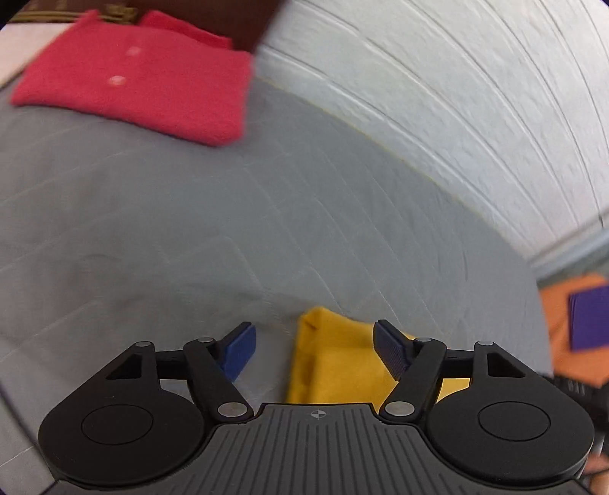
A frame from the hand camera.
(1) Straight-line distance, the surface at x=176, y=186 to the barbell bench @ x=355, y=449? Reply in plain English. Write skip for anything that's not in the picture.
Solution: skip
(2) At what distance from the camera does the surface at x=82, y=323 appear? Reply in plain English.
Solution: The camera is separated from the surface at x=82, y=323 by 0.107 meters.
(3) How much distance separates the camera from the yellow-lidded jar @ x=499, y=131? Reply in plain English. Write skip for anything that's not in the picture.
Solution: skip
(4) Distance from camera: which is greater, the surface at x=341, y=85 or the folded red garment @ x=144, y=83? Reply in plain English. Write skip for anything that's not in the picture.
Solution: Of the surface at x=341, y=85 and the folded red garment @ x=144, y=83, the more remote from the camera is the surface at x=341, y=85.
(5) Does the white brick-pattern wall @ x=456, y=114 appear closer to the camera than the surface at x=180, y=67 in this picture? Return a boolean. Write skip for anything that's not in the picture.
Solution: False
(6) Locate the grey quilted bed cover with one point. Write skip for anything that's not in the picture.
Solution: x=160, y=228
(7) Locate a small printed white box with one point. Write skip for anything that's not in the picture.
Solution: skip
